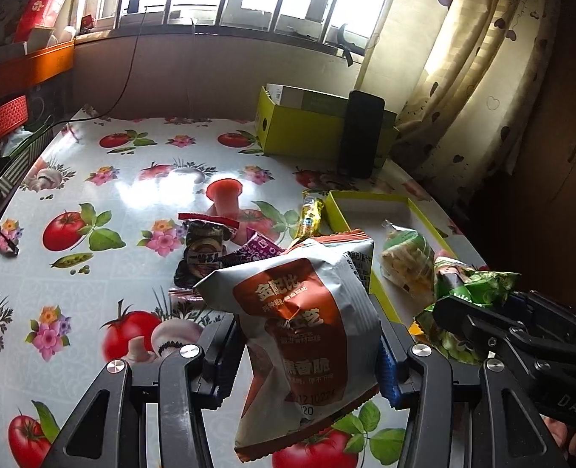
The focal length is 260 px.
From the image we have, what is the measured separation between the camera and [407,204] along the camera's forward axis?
0.39 metres

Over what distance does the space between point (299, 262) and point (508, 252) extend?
1077 mm

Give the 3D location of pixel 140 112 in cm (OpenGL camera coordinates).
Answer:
(-39.5, 31.9, -55.9)

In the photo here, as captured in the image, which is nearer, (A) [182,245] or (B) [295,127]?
(A) [182,245]

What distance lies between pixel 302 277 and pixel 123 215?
284 millimetres

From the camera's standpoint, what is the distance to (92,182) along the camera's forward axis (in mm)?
302

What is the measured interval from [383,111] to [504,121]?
0.64 metres

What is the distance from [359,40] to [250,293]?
821 millimetres

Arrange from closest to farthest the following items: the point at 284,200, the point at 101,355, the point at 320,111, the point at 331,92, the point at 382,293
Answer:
the point at 101,355
the point at 382,293
the point at 284,200
the point at 320,111
the point at 331,92

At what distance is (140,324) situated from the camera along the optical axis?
0.628 feet

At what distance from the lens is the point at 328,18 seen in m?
0.51

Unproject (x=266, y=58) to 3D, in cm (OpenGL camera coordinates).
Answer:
(-6.0, 44.9, -56.0)

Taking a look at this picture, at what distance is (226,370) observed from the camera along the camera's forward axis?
7.8 centimetres

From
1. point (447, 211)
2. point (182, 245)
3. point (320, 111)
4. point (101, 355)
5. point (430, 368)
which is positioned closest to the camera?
point (430, 368)

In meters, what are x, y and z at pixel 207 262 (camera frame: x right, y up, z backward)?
(-0.078, -0.027, -0.241)

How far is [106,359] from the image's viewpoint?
0.16 metres

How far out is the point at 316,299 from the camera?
0.255 ft

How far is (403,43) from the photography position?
472mm

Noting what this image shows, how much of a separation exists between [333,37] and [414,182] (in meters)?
0.48

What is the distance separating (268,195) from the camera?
0.37 meters

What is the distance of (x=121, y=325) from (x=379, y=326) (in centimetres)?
21.0

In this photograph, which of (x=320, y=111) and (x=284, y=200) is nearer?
(x=284, y=200)

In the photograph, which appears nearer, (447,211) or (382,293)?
(382,293)
